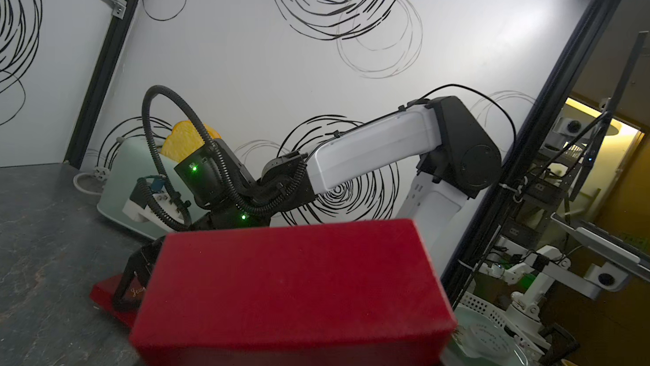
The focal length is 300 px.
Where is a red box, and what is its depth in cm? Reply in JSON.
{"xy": [293, 330], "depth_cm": 6.5}
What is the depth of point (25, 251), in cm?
43.5
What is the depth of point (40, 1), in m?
0.573
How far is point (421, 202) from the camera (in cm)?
40.6
